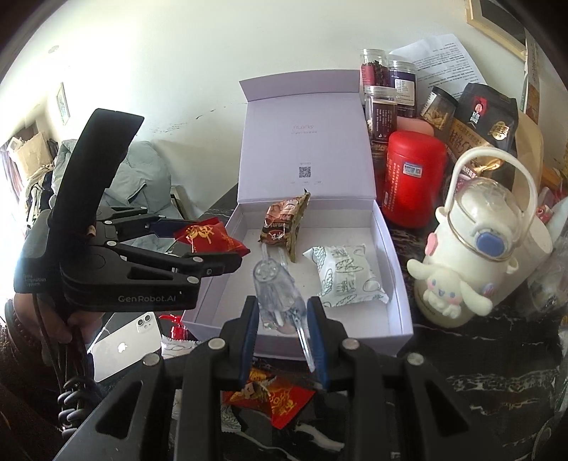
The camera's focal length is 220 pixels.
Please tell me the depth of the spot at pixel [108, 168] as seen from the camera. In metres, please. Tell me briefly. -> Looks like 0.074m.
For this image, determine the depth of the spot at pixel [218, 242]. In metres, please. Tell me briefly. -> 0.182m.
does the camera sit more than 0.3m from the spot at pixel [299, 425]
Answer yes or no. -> No.
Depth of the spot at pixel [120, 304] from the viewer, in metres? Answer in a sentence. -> I'd estimate 0.087m.
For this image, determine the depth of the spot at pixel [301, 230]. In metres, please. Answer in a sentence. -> Its depth is about 0.361m.
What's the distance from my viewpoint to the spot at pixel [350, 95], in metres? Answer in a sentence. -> I'd estimate 0.329m.
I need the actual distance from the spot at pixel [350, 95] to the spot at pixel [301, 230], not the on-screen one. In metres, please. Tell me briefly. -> Approximately 0.280m.
